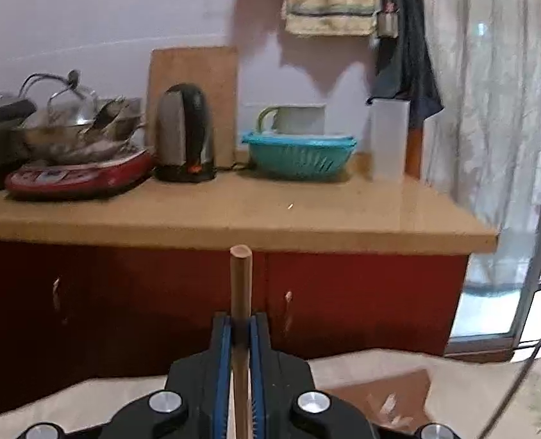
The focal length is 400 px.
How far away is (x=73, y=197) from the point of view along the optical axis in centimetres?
73.8

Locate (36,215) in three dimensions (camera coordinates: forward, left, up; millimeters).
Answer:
(647, 435, 9)

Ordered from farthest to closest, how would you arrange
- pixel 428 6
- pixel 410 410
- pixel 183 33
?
pixel 428 6 > pixel 183 33 > pixel 410 410

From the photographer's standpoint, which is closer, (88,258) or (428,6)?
(88,258)

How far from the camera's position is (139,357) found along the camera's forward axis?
0.709m

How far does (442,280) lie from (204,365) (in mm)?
663

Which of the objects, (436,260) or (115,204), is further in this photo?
(115,204)

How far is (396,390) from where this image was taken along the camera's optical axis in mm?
350

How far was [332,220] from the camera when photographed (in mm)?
665

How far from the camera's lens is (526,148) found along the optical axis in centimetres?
137.7

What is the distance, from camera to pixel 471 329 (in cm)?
157.2

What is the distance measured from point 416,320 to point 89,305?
24.36 inches

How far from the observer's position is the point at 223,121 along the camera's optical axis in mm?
1069

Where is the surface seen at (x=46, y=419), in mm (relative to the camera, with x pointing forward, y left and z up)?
(420, 298, -271)

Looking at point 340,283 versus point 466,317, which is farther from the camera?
point 466,317

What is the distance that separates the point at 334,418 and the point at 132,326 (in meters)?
0.690

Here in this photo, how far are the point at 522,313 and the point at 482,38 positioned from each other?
1.168m

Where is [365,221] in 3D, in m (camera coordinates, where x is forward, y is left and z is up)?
(0.661, -0.162, -0.003)

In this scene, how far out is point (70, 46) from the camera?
3.435 ft

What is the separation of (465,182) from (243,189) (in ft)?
3.378

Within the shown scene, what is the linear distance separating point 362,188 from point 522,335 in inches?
50.19

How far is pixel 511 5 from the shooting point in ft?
3.967

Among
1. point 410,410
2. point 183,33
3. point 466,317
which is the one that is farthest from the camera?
point 466,317
